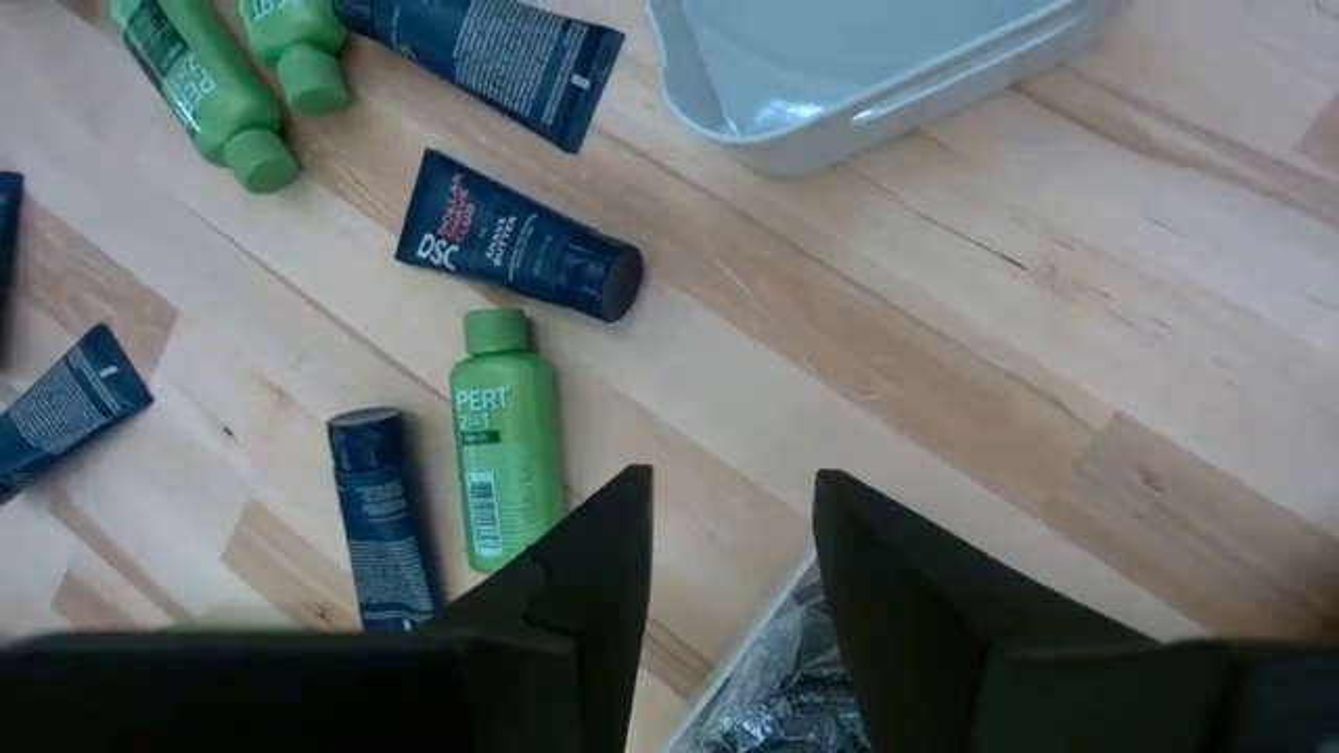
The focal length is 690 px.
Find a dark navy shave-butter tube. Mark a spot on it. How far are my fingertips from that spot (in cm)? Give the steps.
Where the fingertips would meet: pixel (739, 501), depth: about 10.9 cm
Dark navy shave-butter tube: pixel (482, 233), depth: about 25.1 cm
Forward = object depth - fingertip depth = 25.1 - 10.9 = 14.2 cm
Right of the fingertips: about -8.1 cm
Down from the fingertips: about -7.4 cm
Distance = sqrt(forward^2 + right^2 + down^2) = sqrt(14.2^2 + (-8.1)^2 + (-7.4)^2) = 17.9 cm
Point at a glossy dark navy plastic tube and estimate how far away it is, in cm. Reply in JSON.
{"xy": [91, 394], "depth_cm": 31.7}
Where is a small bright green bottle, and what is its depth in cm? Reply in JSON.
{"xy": [289, 34], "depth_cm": 25.8}
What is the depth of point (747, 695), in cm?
19.2
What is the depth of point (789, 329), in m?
0.24
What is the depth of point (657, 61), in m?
0.25
